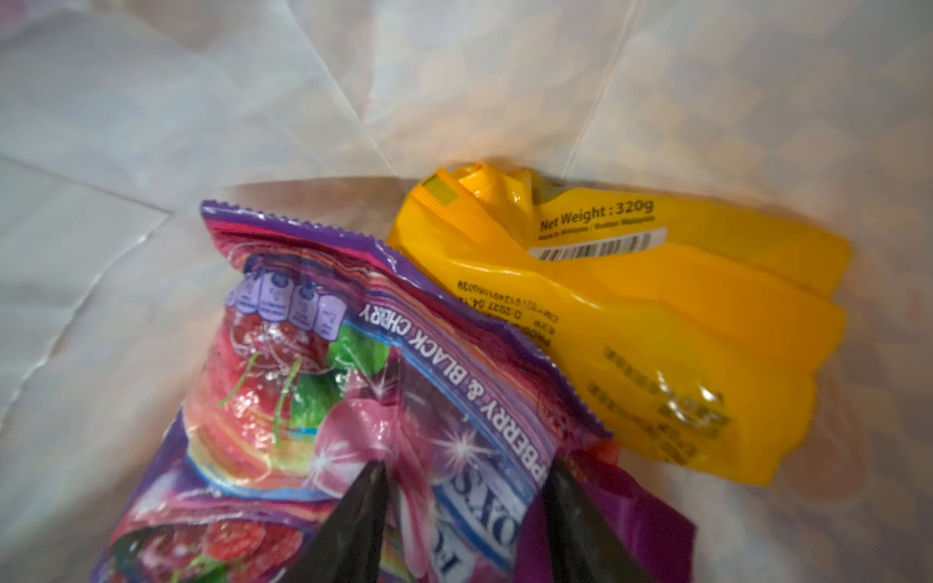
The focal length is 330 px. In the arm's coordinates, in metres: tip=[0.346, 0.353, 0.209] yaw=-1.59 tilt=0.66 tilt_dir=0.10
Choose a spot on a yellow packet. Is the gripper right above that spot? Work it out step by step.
Yellow packet: pixel (668, 296)
Spot straight below the gripper: (460, 479)
Error right in the picture ≈ 0.060 m
Error up in the picture ≈ 0.048 m
Picture right, in the arm's axes = (cos(yaw), sin(yaw)) = (cos(-1.59), sin(-1.59)) = (-0.019, -1.000)
Picture up, in the arm's axes = (-sin(yaw), cos(yaw)) = (1.000, -0.019)
Move = error right × picture right + error up × picture up = 0.060 × (-0.019, -1.000) + 0.048 × (1.000, -0.019) = (0.047, -0.061) m
Goal = tip + move = (0.346, 0.353) + (0.047, -0.061) = (0.393, 0.292) m
Length of the move = √(0.047² + (-0.061)²) = 0.077 m
Lined up (within 0.02 m)? 0.077 ≥ 0.02, so no
